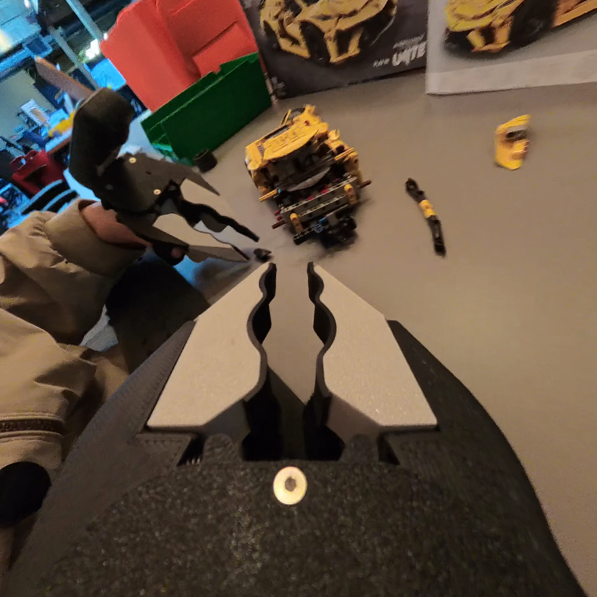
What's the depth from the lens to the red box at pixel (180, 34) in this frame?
approx. 67.6 centimeters

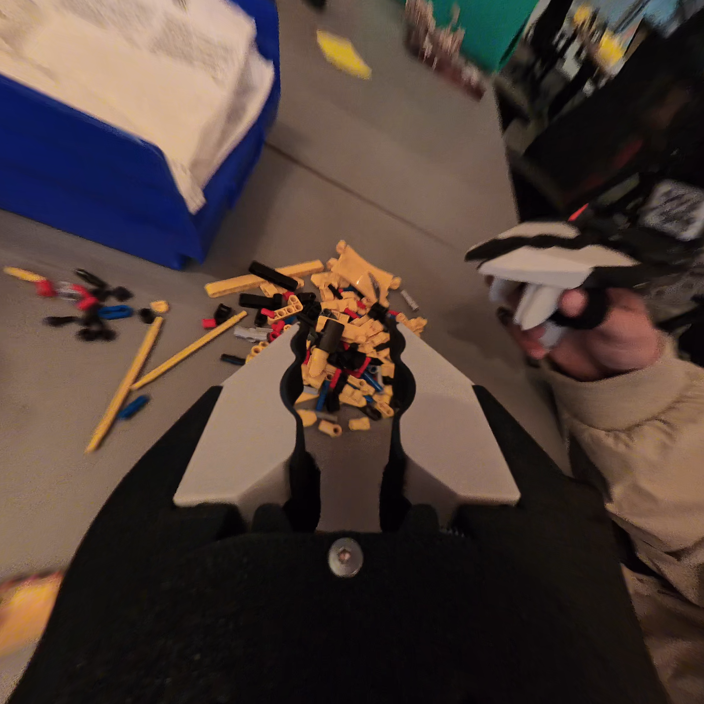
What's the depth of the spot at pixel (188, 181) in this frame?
approx. 17.5 centimeters

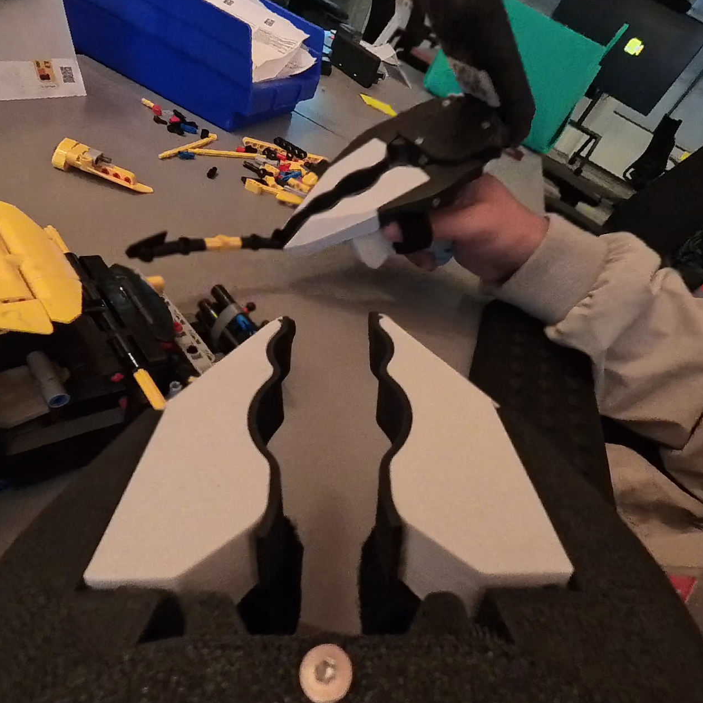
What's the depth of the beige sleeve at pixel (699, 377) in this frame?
approx. 35.9 centimeters

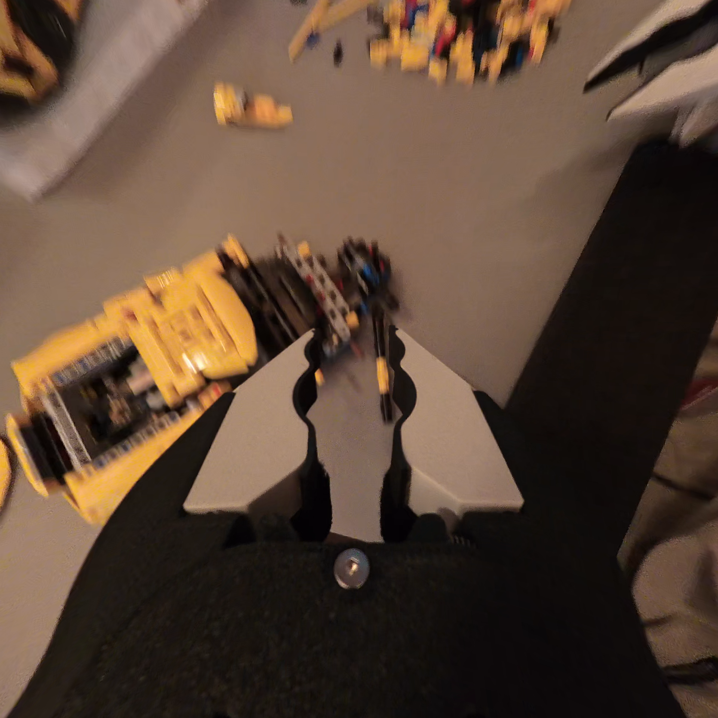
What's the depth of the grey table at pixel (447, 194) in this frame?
approx. 25.5 centimeters

